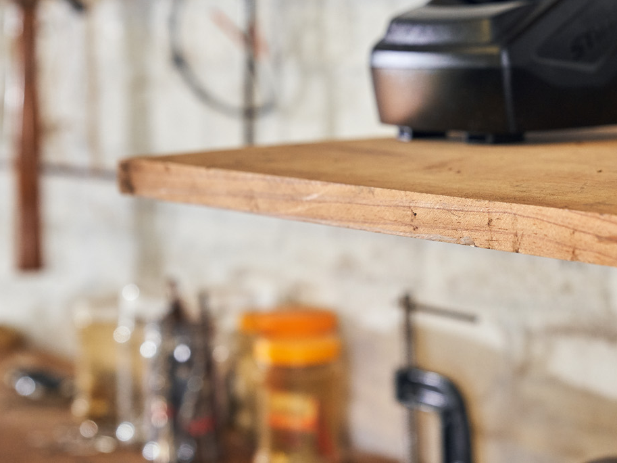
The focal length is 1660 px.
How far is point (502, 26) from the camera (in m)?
0.869
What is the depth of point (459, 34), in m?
0.884
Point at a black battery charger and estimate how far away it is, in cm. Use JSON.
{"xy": [513, 58], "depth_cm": 86.5}
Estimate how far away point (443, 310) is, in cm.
115.0
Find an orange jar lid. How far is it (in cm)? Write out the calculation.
Position in the image: (290, 323)
Edge pixels: (239, 323), (336, 322)
Size in the image = sqrt((336 - 239)**2 + (323 - 322)**2) = 97 px
Real size ~ 7.1 cm
Distance from the camera = focal length * real size / size in the image = 1660 * 7.1 / 97 = 121.5 cm
